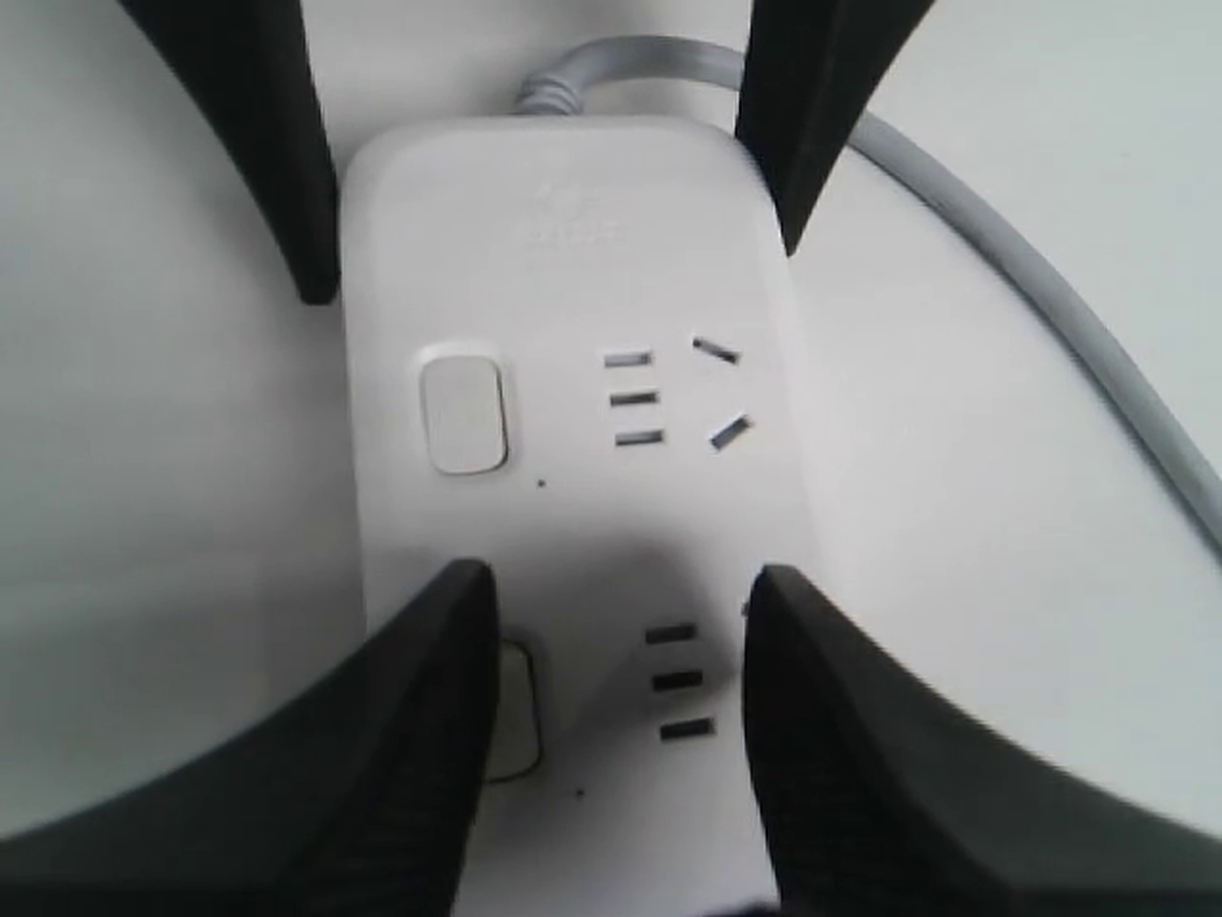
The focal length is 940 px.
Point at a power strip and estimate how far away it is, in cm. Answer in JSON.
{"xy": [569, 316], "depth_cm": 14.2}
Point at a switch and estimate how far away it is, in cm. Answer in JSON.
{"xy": [461, 386], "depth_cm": 13.6}
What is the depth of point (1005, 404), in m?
0.185
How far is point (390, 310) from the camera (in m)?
0.138
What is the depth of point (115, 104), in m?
0.171
